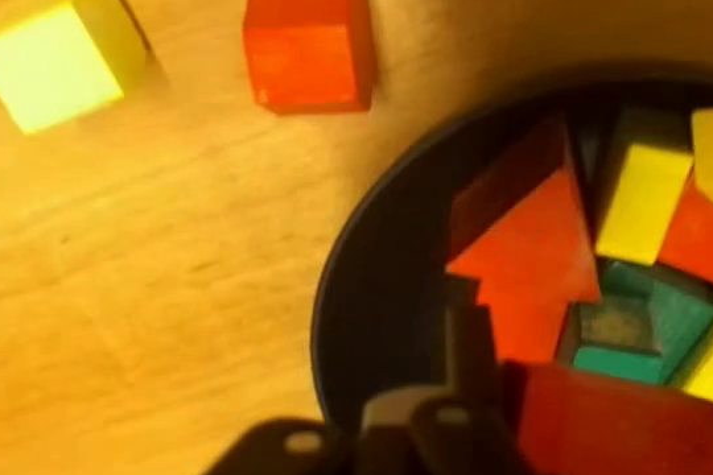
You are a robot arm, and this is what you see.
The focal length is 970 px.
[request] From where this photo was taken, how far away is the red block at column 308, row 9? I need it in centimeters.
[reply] About 25.2 centimeters
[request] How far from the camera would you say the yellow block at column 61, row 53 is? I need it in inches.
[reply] About 10.3 inches
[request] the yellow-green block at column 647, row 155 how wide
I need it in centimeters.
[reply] About 2.2 centimeters
